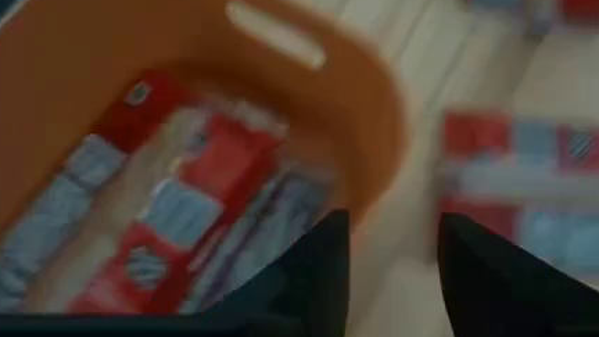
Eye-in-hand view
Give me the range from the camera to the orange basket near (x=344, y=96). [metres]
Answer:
0.24 metres
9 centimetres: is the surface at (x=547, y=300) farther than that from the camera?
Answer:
no
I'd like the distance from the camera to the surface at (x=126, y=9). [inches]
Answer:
10 inches
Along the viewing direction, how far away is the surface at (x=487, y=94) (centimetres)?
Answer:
31 centimetres
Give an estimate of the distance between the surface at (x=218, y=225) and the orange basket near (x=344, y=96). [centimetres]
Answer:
10 centimetres
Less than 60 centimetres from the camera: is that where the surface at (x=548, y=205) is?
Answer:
yes
